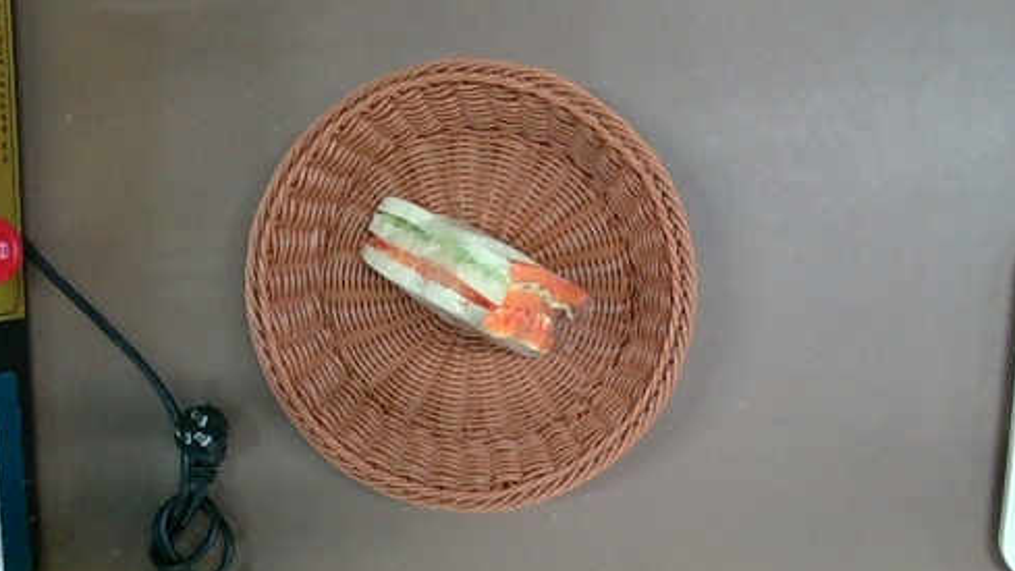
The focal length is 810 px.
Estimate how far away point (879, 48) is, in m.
0.555
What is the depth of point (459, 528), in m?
0.600
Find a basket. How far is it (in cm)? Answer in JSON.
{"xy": [439, 418], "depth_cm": 57.4}
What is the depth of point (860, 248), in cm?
57.2
